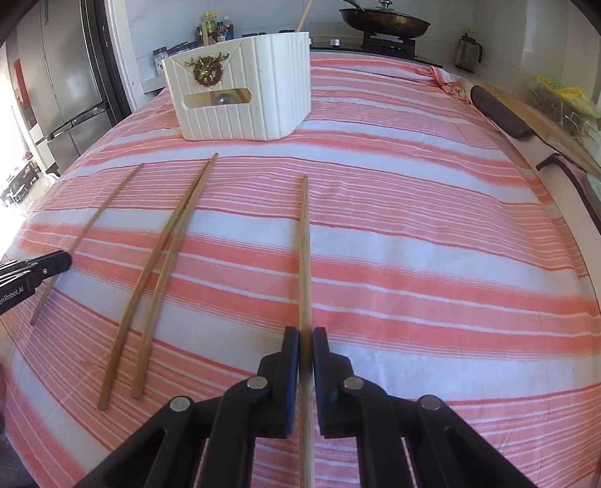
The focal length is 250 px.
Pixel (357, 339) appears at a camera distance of 12.2 centimetres.
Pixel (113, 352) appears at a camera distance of 11.4 centimetres.
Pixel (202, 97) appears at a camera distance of 23.9 centimetres.
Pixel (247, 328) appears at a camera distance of 12.8 centimetres.
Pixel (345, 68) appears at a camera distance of 51.7 centimetres.
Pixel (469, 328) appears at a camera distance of 11.8 centimetres.
